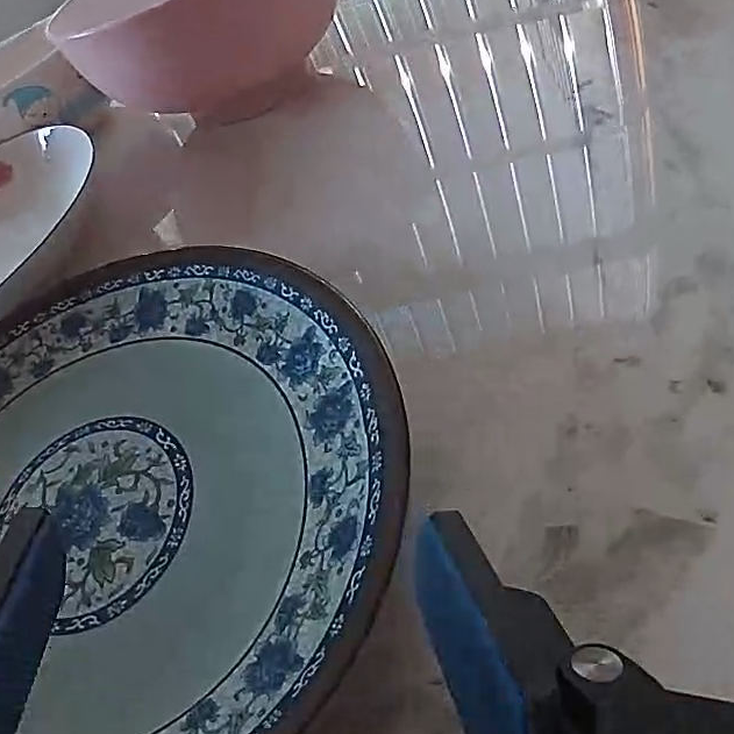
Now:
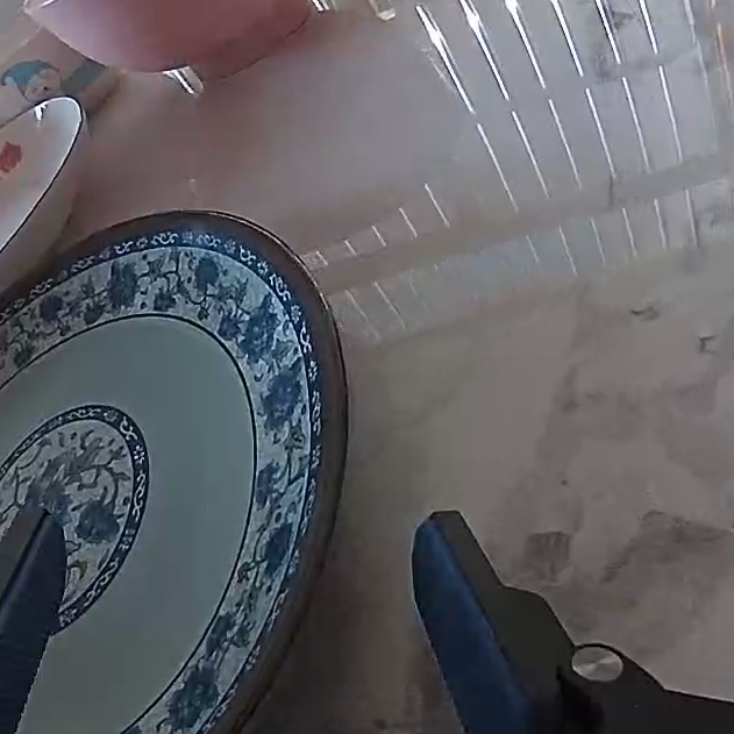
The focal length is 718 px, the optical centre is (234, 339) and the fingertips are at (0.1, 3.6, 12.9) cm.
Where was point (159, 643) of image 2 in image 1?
[225, 624]
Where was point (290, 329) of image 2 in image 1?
[337, 357]
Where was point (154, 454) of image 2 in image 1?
[196, 462]
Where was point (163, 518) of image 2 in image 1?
[212, 518]
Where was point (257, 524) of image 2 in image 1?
[316, 519]
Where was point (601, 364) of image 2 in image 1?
[590, 399]
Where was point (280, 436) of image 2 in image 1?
[332, 446]
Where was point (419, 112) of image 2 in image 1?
[406, 169]
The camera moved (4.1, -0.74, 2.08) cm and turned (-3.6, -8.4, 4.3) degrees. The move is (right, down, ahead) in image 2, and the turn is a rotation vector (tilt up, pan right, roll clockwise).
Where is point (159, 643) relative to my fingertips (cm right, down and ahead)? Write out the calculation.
Same point in image 1: (225, 624)
Lens distortion: noticeable, but triangulation still works here
Corrected for the turn = (225, 624) rotated by (3.6, 8.4, -4.3) degrees = (349, 572)
Parallax in x = 349 − 159 = 190 px
Pixels from centre = 349 − 234 = 115 px
Depth = (focal length × move right − pixels from centre × move ahead) ÷ parallax = (718 × 4.1 − 115 × 2.08) ÷ 190 = (2943.8 − 239.2) ÷ 190 = 2704.6 ÷ 190 = 14.2 cm
Right of the camera ≈ -1.6 cm
Down from the camera ≈ 6.5 cm
Offset = (right, down, depth) − fingertips = (-1.6, 6.5, 14.2) − (0.1, 3.6, 12.9) = (-1.7, 2.9, 1.3) cm
Between the fingers? no
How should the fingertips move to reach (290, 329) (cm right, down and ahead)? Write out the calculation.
Same point in image 1: (337, 357)
Lens distortion: small
Corrected for the turn = (337, 357) rotated by (3.6, 8.4, -4.3) degrees = (447, 300)
Parallax in x = 447 − 290 = 157 px
Pixels from centre = 447 − 234 = 213 px
Depth = (focal length × move right − pixels from centre × move ahead) ÷ parallax = (718 × 4.1 − 213 × 2.08) ÷ 157 = (2943.8 − 443.04) ÷ 157 = 2500.76 ÷ 157 = 15.9 cm
Right of the camera = (x − centre x) × depth ÷ focal length = (290 − 234) × 15.9 ÷ 718 = 1.2 cm
Down from the camera = (y − centre y) × depth ÷ focal length = (329 − 339) × 15.9 ÷ 718 = -0.2 cm
Offset = (right, down, depth) − fingertips = (1.2, -0.2, 15.9) − (0.1, 3.6, 12.9) = (1.1, -3.8, 3.0) cm
Between the fingers? no
